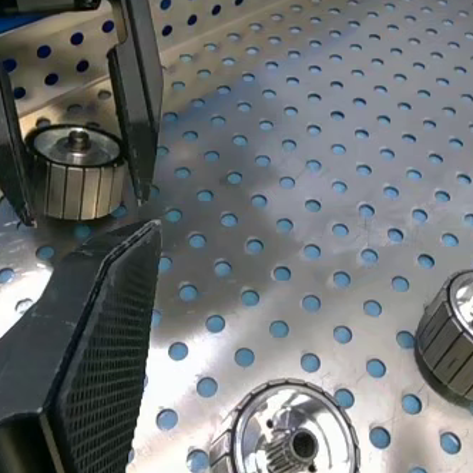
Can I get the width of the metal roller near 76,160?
About 3.1 cm.

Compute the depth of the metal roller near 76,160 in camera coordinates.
About 19.9 cm.

